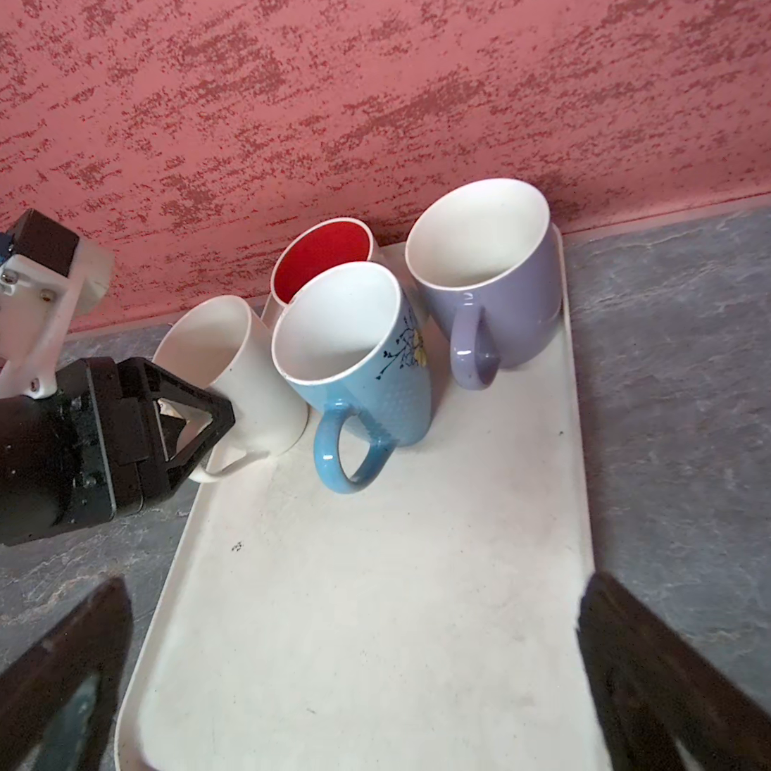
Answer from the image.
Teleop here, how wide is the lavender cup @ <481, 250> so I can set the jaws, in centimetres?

7.8 centimetres

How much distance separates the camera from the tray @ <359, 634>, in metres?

0.266 metres

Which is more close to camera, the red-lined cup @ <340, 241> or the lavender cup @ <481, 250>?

The lavender cup

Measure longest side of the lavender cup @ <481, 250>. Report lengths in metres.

0.114 metres

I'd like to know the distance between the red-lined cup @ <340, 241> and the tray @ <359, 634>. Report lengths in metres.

0.251 metres

